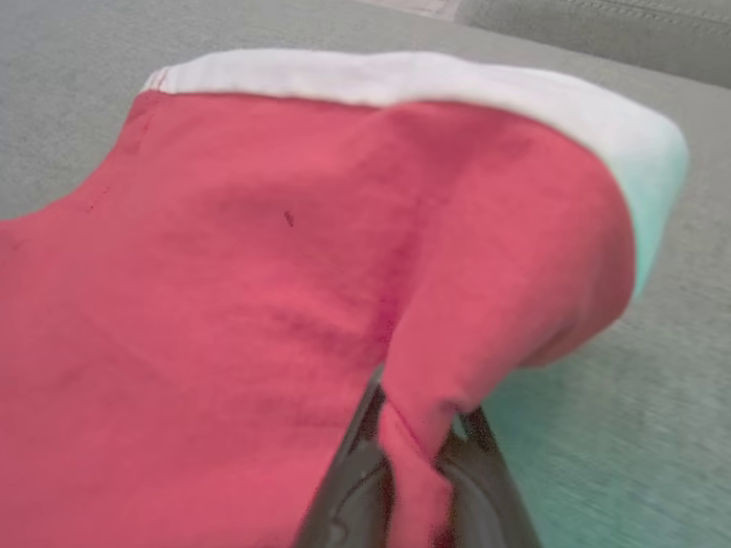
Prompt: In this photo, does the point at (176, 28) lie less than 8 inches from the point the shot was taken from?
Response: nope

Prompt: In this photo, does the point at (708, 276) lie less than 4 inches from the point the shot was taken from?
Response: nope

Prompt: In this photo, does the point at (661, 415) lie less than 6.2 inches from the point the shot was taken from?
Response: yep

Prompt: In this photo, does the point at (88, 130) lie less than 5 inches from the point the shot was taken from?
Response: nope

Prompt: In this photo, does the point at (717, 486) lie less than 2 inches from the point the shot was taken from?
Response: nope

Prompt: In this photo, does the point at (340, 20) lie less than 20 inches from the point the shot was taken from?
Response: yep

